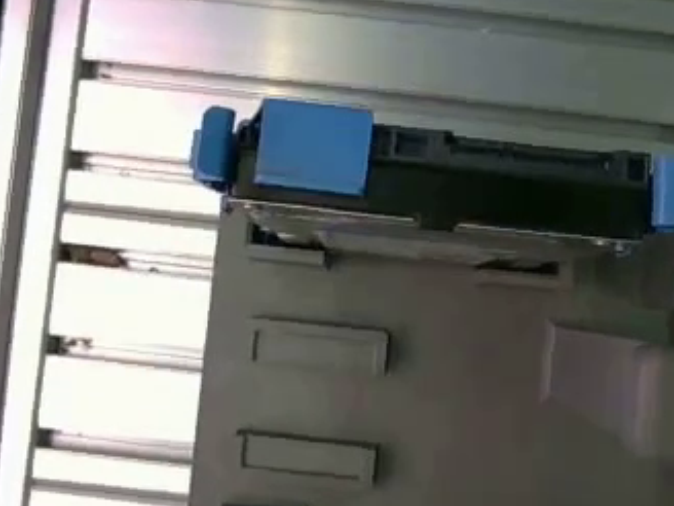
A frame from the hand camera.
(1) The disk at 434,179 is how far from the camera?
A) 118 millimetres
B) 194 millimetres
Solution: B
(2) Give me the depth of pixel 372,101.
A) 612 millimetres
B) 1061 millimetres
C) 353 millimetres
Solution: C
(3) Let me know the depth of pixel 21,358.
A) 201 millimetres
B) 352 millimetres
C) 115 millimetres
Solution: B
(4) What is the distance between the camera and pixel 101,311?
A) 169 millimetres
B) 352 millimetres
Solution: B
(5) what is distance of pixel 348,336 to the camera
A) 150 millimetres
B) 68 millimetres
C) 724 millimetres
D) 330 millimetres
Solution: D
